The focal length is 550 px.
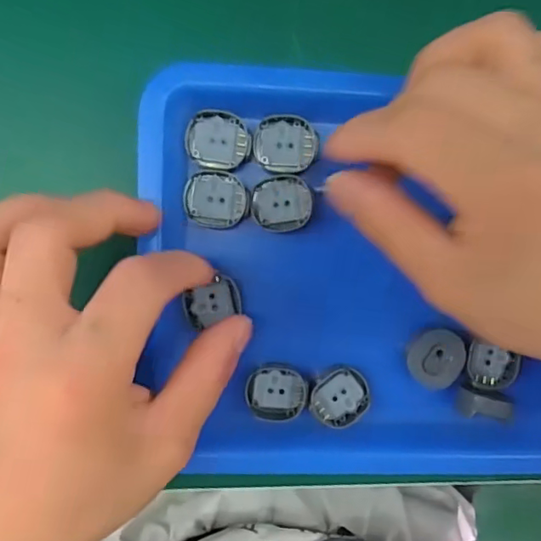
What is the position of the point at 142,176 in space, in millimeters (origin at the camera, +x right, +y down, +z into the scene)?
(-53, -39, 236)

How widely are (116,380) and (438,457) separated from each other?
17.8cm

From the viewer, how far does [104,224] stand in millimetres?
205

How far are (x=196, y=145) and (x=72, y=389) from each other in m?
0.124

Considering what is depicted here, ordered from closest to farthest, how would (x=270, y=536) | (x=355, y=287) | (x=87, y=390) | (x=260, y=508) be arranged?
(x=87, y=390), (x=355, y=287), (x=270, y=536), (x=260, y=508)

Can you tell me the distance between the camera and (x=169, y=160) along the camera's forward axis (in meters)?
0.242

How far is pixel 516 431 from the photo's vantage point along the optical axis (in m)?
0.260

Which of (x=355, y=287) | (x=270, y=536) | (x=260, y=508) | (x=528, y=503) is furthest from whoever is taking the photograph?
(x=528, y=503)

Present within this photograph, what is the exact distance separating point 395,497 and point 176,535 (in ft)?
0.498

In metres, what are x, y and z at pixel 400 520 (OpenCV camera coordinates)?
(0.092, 0.177, 0.377)

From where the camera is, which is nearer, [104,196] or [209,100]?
[104,196]

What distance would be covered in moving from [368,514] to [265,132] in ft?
0.899

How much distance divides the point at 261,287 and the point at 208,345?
63 mm

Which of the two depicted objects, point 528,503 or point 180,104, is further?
point 528,503

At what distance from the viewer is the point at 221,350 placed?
21.8 cm

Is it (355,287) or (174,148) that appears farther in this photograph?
(355,287)

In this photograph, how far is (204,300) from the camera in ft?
0.840

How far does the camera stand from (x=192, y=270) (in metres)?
0.213

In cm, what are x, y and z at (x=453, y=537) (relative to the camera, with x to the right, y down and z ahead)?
(13.8, 20.1, 39.8)

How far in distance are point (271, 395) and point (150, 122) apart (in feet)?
0.437

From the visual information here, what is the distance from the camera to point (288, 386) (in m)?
0.259

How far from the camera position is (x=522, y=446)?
0.858 ft

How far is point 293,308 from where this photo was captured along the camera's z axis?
27.7 centimetres
